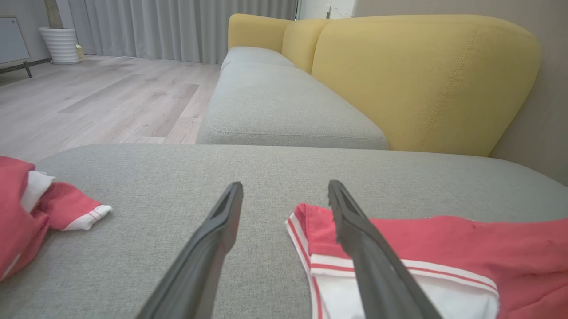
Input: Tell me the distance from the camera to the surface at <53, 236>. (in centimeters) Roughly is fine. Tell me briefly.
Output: 20 cm.
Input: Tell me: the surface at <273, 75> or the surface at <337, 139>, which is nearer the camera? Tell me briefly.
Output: Closer: the surface at <337, 139>
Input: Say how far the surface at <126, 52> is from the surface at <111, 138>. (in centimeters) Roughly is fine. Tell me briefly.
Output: Straight line: 285 cm.
